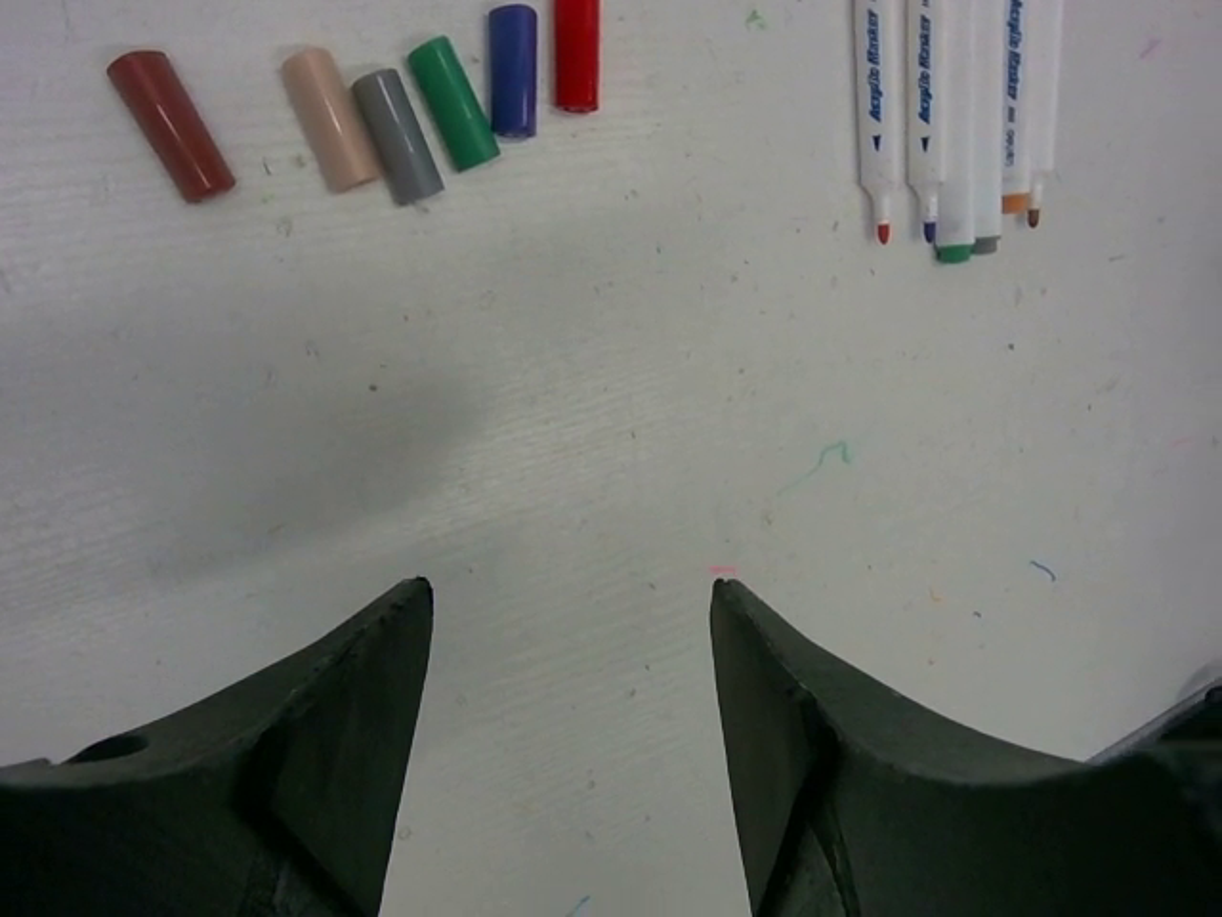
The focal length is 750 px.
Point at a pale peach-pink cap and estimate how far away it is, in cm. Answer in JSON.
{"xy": [325, 106], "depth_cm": 17.5}
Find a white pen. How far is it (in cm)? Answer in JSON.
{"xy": [888, 128], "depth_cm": 24.3}
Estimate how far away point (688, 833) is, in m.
0.291
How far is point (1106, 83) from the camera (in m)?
0.296
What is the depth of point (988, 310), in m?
0.296
